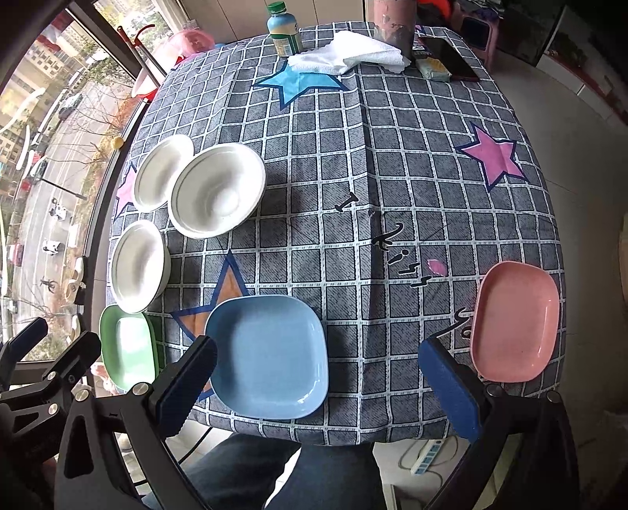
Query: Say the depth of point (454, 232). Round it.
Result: 27 cm
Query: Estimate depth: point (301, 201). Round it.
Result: 30 cm
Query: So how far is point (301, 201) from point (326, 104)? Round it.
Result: 18 cm
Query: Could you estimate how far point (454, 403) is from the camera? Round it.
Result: 7 cm
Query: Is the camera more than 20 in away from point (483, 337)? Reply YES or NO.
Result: NO
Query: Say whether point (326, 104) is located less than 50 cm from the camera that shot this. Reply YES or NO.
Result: YES
